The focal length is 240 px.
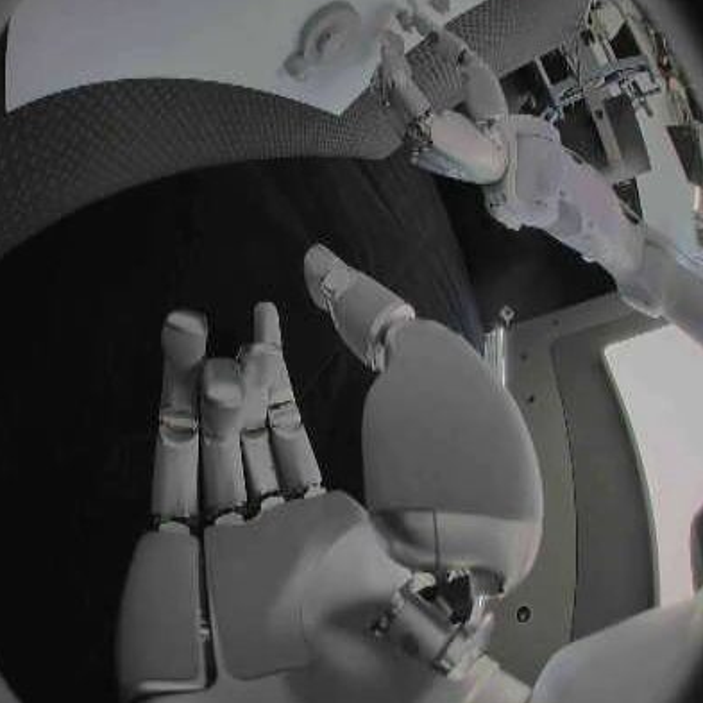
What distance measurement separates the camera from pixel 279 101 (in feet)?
0.706

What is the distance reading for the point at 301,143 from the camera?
13.40 inches

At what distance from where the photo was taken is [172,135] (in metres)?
0.150

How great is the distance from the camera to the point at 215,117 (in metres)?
0.172

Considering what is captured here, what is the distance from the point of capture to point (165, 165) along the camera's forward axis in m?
0.174

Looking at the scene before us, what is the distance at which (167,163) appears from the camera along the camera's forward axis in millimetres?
174

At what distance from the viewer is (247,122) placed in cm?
21.3

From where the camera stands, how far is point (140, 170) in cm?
15.1
